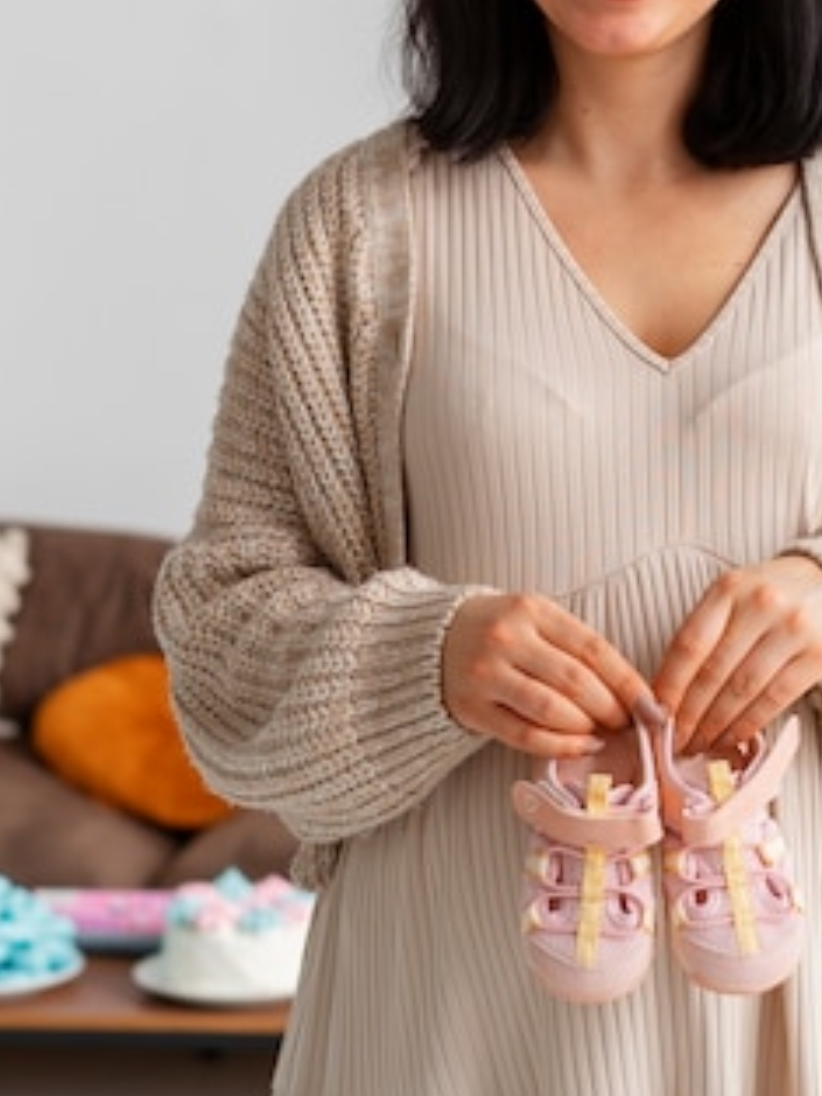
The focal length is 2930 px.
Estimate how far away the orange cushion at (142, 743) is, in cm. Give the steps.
Edge pixels: (108, 661), (187, 833)
Actual size ~ 26.9 cm
Size in pixels = sqrt((187 - 108)**2 + (833 - 661)**2) = 189 px
Distance from the camera = focal length * actual size / size in pixels = 2930 * 26.9 / 189 = 417.0 cm
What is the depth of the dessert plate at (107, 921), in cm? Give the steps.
Edge pixels: (39, 895), (174, 895)
Actual size ~ 15.9 cm
Size in pixels = 174 - 39 = 135 px
Distance from the camera = focal length * actual size / size in pixels = 2930 * 15.9 / 135 = 345.1 cm
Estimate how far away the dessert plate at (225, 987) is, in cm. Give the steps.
Edge pixels: (130, 978), (296, 986)
Actual size ~ 18.1 cm
Size in pixels = sqrt((296 - 130)**2 + (986 - 978)**2) = 166 px
Distance from the camera = focal length * actual size / size in pixels = 2930 * 18.1 / 166 = 319.5 cm
